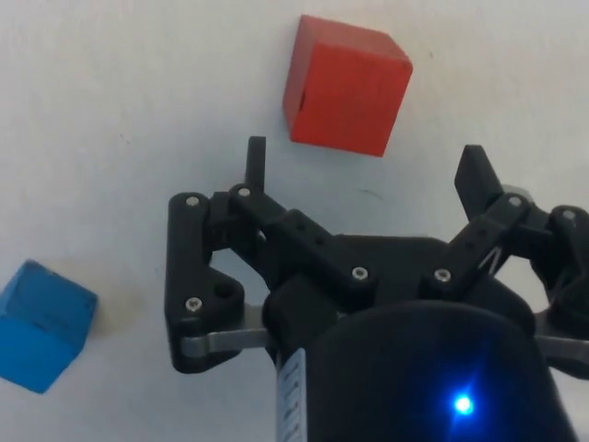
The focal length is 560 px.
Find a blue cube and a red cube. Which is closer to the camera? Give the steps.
Blue cube: pixel (40, 326), depth ≈ 32.5 cm
Red cube: pixel (345, 85), depth ≈ 26.2 cm
Compare the depths: 26.2 < 32.5
Closer: red cube
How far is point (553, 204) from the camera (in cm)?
37.5
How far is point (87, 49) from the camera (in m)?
0.290
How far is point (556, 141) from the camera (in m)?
0.349
